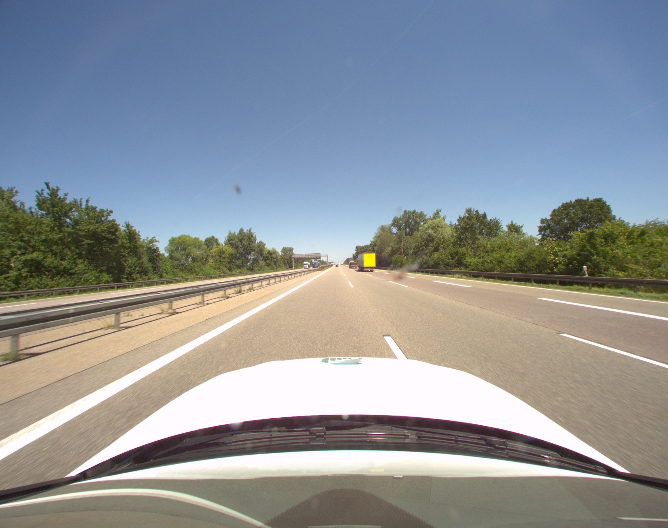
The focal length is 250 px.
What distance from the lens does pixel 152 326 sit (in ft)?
21.5

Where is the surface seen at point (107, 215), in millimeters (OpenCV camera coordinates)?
(-26805, -5429, 28998)

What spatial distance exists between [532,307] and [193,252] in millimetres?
85430

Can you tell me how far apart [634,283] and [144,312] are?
1995 cm

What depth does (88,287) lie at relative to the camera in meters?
24.8

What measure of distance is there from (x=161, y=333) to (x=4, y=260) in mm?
29091

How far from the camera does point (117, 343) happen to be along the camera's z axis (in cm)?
509

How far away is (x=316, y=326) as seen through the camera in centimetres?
619

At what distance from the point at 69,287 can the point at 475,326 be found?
36070 millimetres

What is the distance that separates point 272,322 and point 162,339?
7.93 ft

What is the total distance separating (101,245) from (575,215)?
9894cm

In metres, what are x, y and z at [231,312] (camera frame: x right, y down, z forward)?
(-3.54, 1.62, 8.24)

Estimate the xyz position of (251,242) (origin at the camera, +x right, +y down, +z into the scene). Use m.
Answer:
(-26.64, -6.00, 76.32)

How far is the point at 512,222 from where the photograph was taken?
28.3m

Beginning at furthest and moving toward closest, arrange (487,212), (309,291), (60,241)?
(487,212), (60,241), (309,291)

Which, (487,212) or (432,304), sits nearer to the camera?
(432,304)

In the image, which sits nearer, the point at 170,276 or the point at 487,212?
the point at 170,276

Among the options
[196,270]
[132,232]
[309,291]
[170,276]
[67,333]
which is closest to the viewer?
[67,333]

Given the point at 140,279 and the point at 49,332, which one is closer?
the point at 49,332

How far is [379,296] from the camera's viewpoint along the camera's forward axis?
1182 centimetres

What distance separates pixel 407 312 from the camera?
25.5ft

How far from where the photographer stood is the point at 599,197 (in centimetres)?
6522

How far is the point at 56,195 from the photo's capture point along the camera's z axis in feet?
82.5
